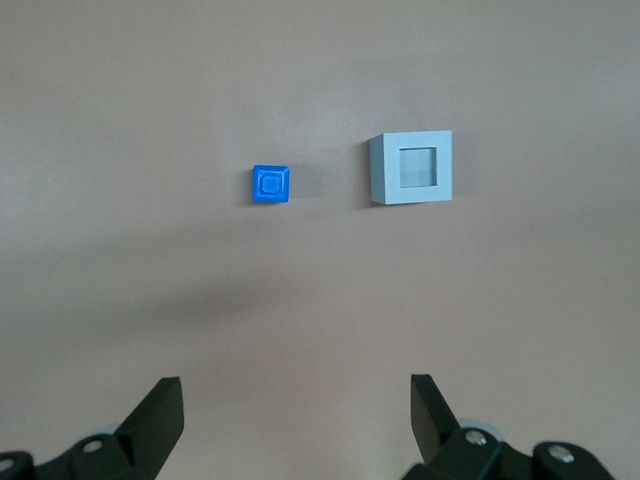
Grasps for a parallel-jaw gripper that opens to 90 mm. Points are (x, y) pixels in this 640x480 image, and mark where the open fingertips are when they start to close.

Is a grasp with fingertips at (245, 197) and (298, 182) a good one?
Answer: Yes

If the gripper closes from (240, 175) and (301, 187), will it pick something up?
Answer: Yes

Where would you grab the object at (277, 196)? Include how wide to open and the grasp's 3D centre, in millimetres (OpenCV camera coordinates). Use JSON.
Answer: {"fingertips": [[246, 182], [296, 185]], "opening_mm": 67, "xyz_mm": [-72, -78, 527]}

